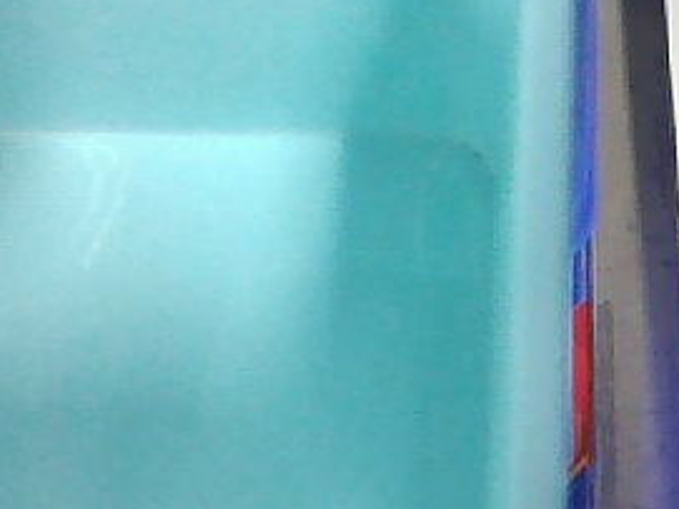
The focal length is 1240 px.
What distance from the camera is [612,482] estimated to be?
410 mm

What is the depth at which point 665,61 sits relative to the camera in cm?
58.3

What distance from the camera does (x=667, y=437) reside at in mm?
424

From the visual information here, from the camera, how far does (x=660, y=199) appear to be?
512mm

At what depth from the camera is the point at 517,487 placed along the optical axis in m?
0.123

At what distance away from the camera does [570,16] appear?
0.569 feet

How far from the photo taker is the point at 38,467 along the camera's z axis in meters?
0.204

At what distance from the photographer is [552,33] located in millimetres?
170

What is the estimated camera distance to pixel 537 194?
0.153 meters
